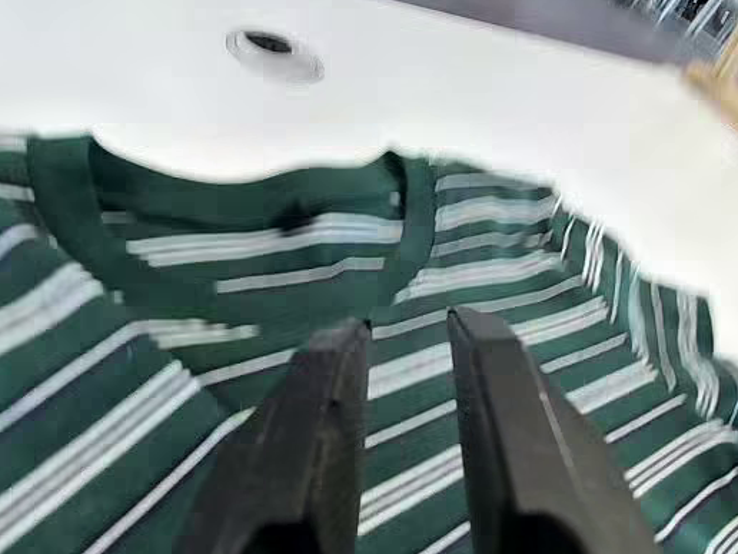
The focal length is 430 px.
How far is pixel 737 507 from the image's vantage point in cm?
19.9

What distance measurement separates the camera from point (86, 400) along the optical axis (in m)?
0.136

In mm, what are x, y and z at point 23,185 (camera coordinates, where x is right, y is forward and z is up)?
(-137, 175, 36)

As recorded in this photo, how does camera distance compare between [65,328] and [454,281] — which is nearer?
[65,328]

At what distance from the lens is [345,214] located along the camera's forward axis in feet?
0.753

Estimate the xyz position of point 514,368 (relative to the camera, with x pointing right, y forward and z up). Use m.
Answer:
(0.023, 0.068, -0.015)

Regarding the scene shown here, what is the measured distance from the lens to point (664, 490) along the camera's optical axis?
0.195m

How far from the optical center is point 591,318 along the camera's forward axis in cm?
25.3

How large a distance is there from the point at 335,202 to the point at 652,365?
0.200 meters

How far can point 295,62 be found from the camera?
1.096 ft

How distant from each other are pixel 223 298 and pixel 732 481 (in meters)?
0.262

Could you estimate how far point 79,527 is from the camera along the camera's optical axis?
0.116m

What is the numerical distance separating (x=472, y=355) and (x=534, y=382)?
1.0cm

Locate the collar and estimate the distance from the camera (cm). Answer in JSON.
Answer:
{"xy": [256, 198], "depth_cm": 21.3}

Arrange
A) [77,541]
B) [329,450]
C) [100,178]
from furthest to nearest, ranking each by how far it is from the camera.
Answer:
[100,178] > [77,541] > [329,450]

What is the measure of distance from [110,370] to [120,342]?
0.011m

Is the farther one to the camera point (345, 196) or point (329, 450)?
point (345, 196)

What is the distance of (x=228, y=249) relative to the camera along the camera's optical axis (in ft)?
0.656
